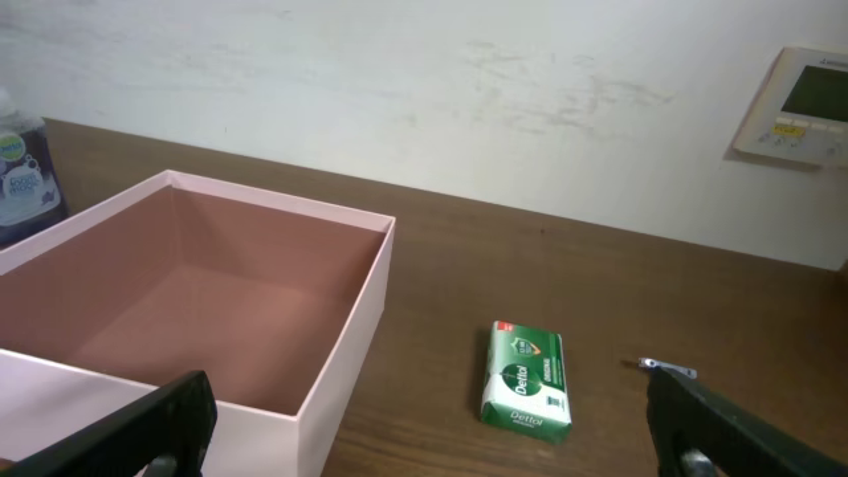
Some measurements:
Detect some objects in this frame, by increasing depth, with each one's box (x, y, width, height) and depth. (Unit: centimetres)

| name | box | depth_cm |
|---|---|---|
| green Dettol soap box | [481, 321, 90, 122] | 29.0 |
| pink open box | [0, 171, 395, 306] | 37.3 |
| dark blue soap bottle | [0, 87, 68, 159] | 38.7 |
| white wall thermostat | [734, 48, 114, 118] | 51.3 |

